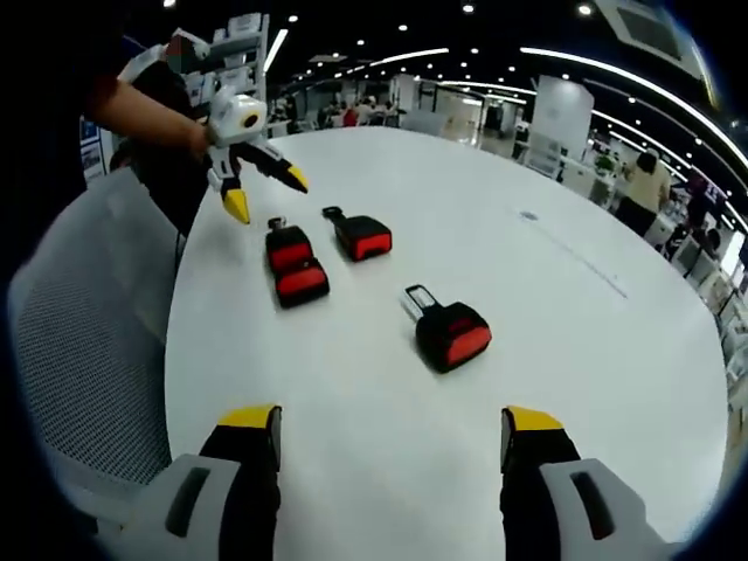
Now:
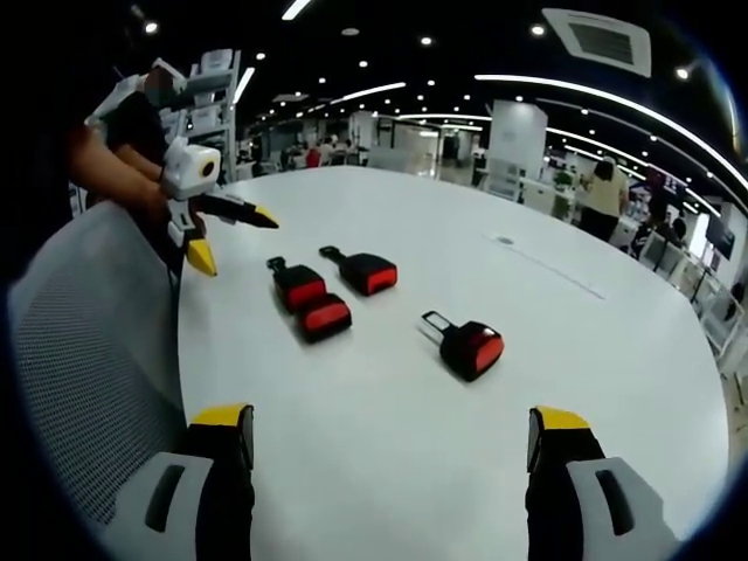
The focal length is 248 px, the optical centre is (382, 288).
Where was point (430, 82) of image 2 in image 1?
[474, 50]
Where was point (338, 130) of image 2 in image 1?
[378, 92]
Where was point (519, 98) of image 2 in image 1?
[566, 76]
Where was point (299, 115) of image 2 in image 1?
[338, 75]
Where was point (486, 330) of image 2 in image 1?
[473, 316]
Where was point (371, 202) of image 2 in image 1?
[393, 164]
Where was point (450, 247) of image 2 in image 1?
[466, 216]
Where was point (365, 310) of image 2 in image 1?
[350, 276]
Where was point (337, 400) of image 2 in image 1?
[295, 369]
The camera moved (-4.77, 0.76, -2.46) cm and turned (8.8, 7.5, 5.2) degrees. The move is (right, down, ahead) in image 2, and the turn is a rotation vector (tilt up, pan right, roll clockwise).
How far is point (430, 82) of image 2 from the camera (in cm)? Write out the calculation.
Match in image 1: (474, 50)
Lens distortion: too large to triangulate
Depth by eye: about 453.7 cm
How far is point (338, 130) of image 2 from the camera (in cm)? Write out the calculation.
Match in image 1: (378, 92)
Lens distortion: too large to triangulate
Depth by eye: about 551.6 cm
